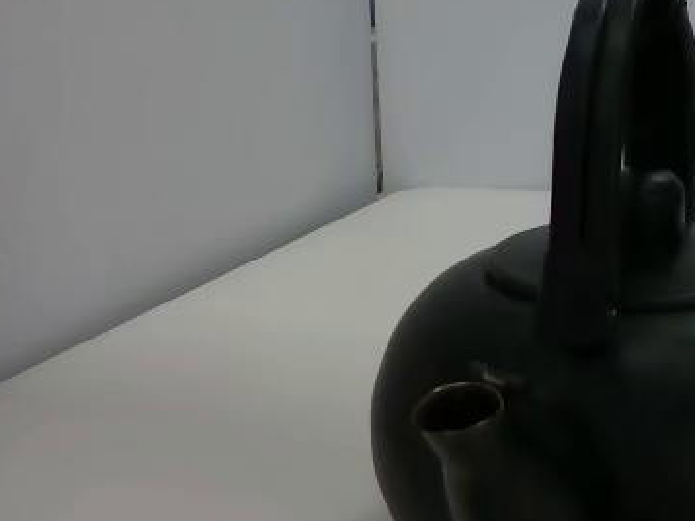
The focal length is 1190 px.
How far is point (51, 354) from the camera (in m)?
0.545
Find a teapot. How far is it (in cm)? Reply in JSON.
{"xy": [647, 406], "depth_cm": 24.7}
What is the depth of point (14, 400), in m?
0.490
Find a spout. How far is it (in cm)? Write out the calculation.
Location: (516, 514)
Edges: (451, 520), (538, 457)
Span in the image = √((538 − 451)² + (520 − 457)²) = 107 px
True span ≈ 2.2 cm
Depth = focal length × true span / span in the image = 1190 × 2.2 / 107 = 24.5 cm
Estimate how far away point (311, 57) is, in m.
0.700
